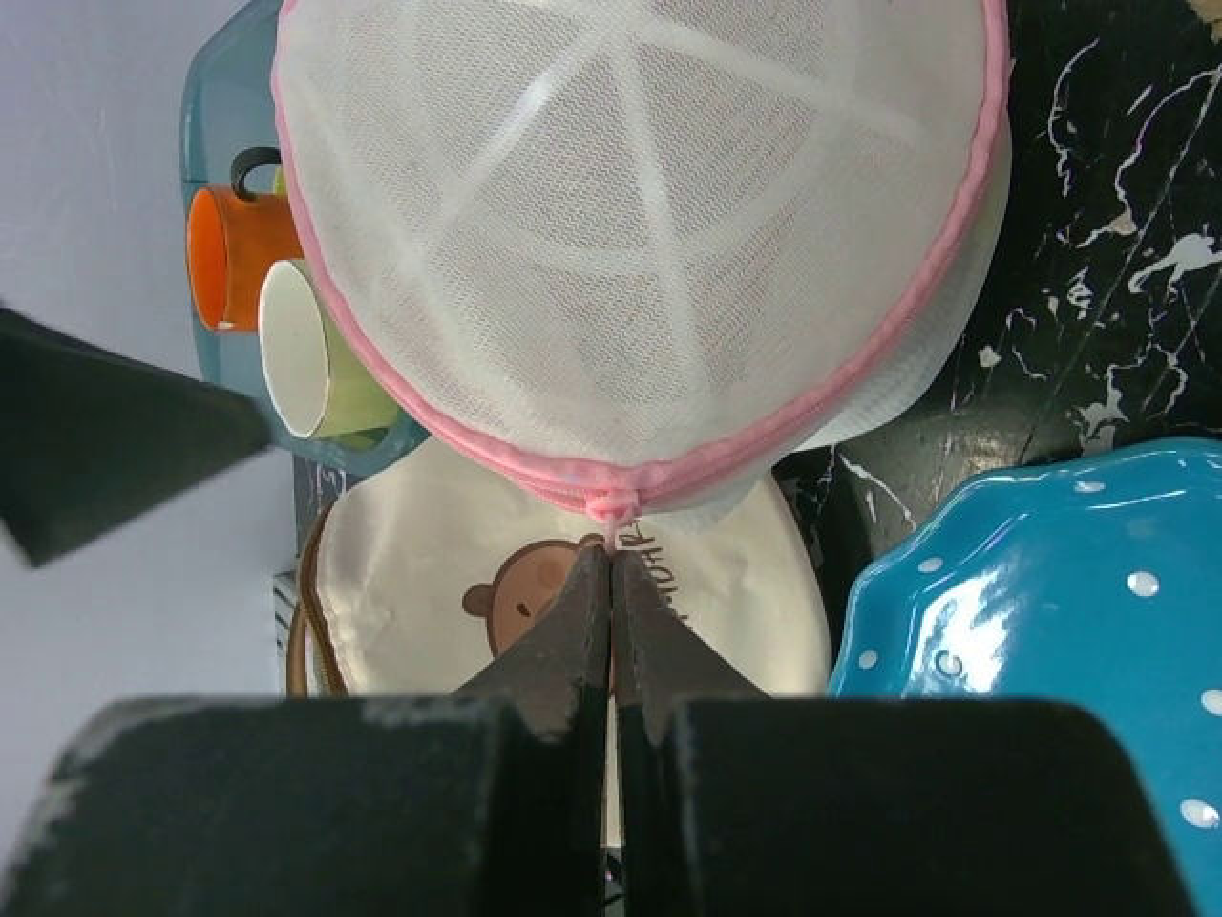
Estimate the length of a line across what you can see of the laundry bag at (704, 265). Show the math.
Physical size: about 12.8 cm
Edge pixels: (312, 265), (951, 265)
Size in pixels = 951 - 312 = 639 px
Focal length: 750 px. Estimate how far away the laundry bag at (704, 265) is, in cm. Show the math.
Depth = focal length * physical size / size in pixels = 750 * 12.8 / 639 = 15.0 cm
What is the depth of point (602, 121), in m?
0.136
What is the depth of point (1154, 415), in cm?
20.3
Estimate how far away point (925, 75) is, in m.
0.145
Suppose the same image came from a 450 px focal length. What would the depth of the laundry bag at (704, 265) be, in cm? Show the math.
Depth = focal length * physical size / size in pixels = 450 * 12.8 / 639 = 9.0 cm
